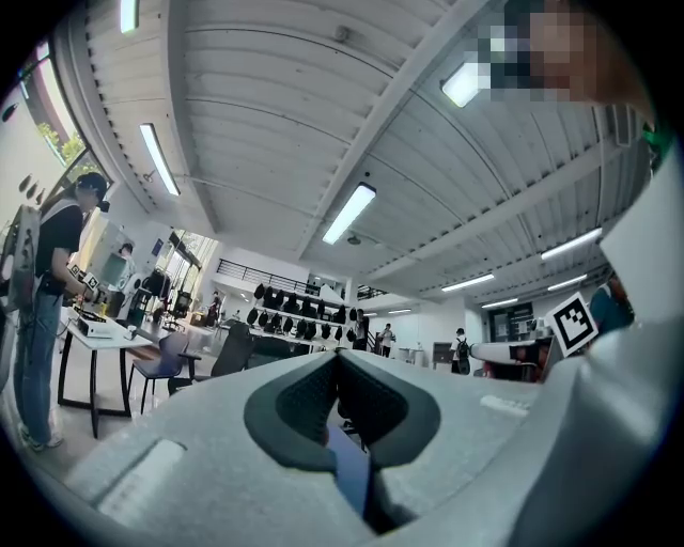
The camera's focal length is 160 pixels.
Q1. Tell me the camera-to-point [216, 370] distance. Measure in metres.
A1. 1.21m.

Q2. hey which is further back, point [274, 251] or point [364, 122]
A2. Point [274, 251].

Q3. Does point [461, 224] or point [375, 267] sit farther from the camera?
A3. Point [375, 267].

